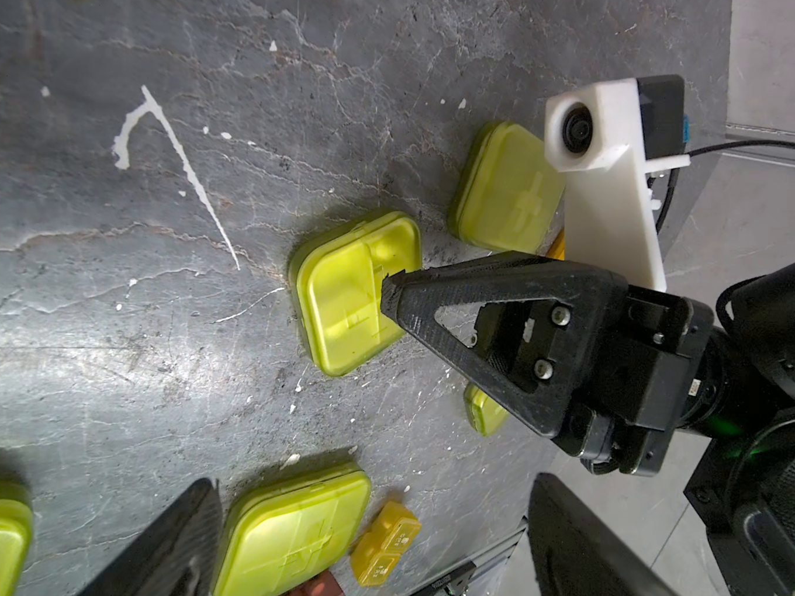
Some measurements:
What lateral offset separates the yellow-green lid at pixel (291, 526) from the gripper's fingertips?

4.7 cm left

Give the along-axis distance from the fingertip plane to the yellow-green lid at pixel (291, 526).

7.7 cm

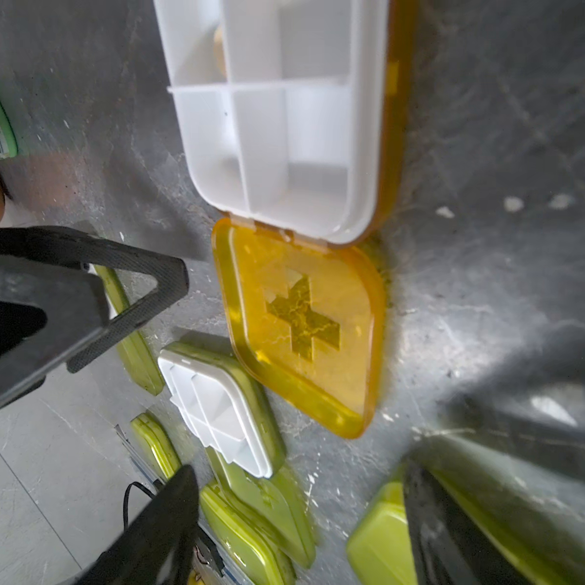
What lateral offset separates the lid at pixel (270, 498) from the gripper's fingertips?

2.6 cm left

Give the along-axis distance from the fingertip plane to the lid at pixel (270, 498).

7.6 cm

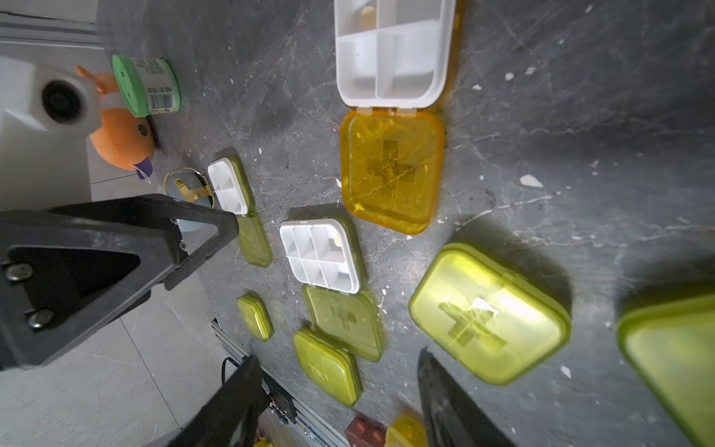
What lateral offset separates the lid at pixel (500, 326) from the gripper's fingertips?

8.9 cm right

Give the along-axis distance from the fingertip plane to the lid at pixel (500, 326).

4.2 cm

